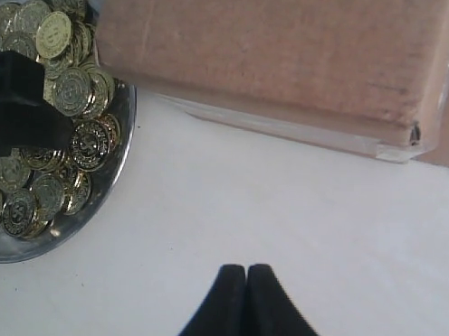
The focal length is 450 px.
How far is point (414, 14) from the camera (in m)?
0.15
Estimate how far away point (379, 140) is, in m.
0.16
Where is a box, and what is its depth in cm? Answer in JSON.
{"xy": [332, 60], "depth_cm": 15.3}
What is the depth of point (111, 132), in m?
0.29
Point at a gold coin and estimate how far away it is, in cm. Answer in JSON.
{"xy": [55, 31], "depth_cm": 31.7}
